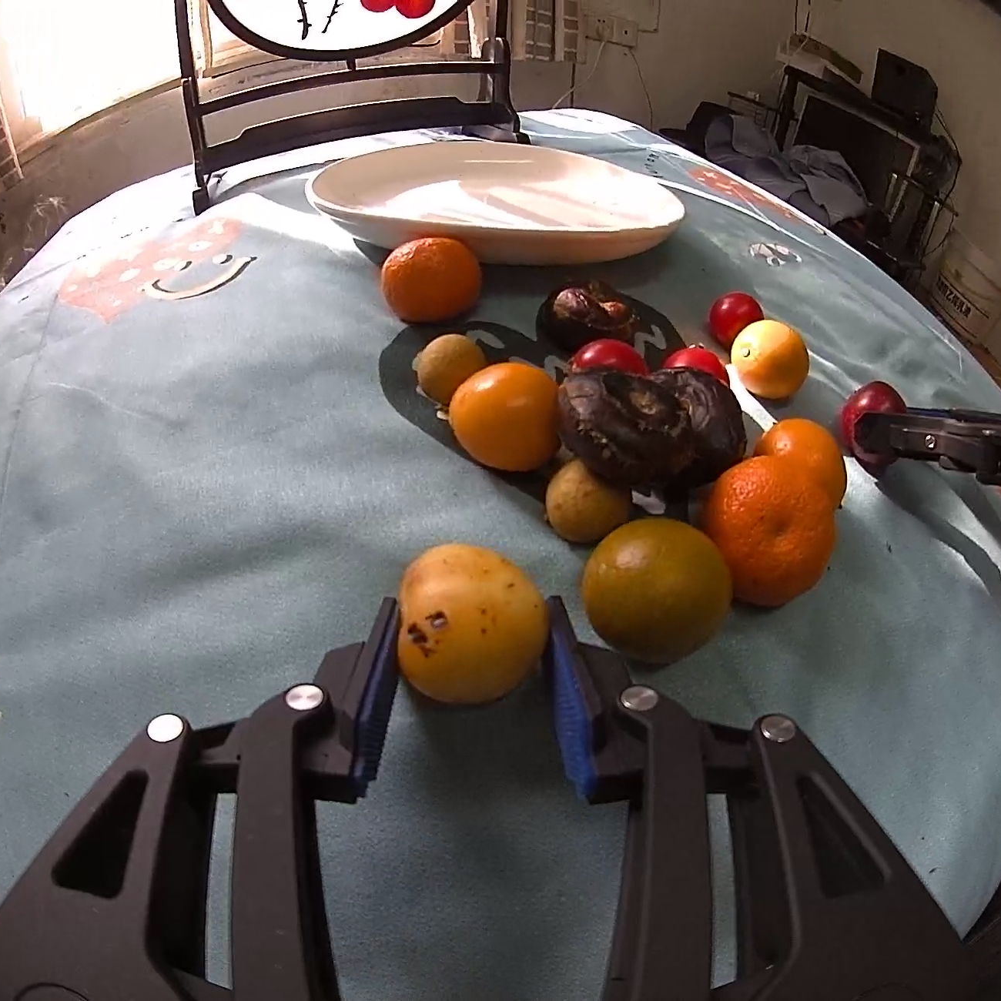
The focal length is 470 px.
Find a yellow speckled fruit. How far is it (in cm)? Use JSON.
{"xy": [470, 647], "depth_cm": 9.3}
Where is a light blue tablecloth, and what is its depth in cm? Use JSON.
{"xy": [162, 478], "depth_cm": 15.3}
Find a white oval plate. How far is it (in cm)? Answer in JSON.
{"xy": [493, 185], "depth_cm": 32.9}
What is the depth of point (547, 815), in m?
0.096
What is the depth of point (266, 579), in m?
0.134
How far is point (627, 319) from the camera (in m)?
0.194
